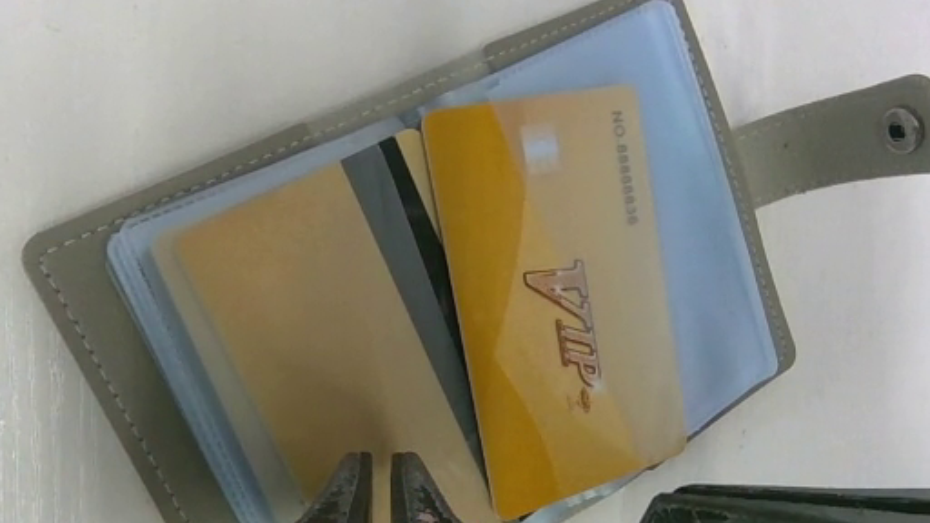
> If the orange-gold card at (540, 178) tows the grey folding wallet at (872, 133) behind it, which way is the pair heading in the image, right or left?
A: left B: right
A
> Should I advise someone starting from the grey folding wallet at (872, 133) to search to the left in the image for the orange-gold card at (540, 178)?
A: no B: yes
B
